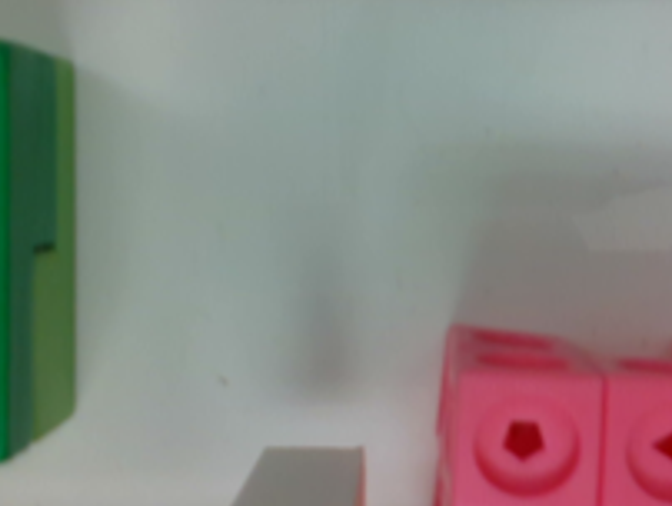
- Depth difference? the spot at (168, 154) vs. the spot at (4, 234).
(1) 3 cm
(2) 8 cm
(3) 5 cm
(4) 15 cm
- 1
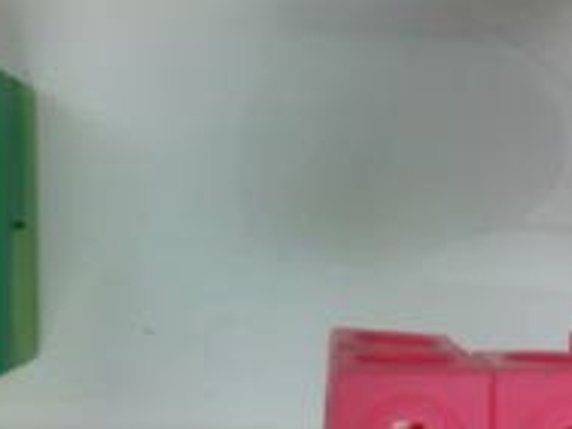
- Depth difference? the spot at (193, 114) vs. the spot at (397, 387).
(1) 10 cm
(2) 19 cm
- 1
